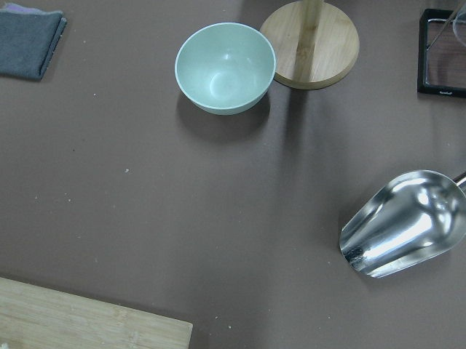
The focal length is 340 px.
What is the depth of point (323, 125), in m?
0.47
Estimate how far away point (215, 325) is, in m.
0.40
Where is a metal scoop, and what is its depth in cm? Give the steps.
Position in the image: (413, 221)
Endpoints: (390, 181), (424, 261)
Size in the image = √((424 − 390)² + (261 − 181)²) = 87 px
Actual size ≈ 9.6 cm
Depth = focal length × actual size / size in the image = 340 × 9.6 / 87 = 37.5 cm
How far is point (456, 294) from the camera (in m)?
0.39
